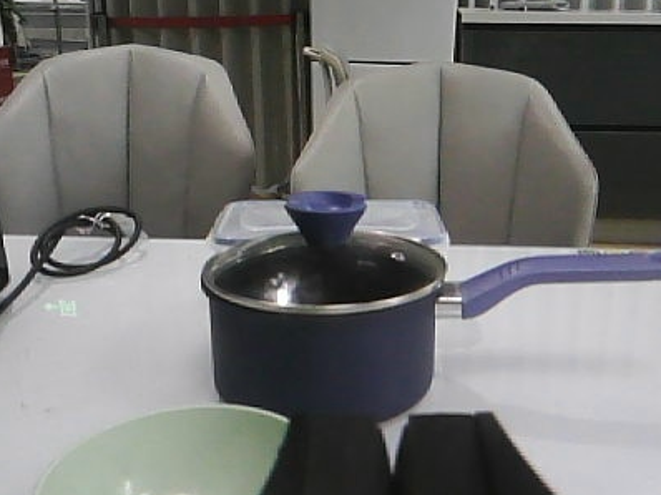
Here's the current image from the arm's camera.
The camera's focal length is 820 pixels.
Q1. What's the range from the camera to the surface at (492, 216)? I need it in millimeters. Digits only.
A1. 1331

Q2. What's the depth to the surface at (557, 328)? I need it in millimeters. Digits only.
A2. 704

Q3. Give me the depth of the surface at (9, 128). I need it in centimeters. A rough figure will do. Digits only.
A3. 149

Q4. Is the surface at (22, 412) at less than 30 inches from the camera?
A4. Yes.

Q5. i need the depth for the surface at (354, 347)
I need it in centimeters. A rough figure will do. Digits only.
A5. 52

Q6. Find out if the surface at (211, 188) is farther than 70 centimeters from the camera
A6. Yes.

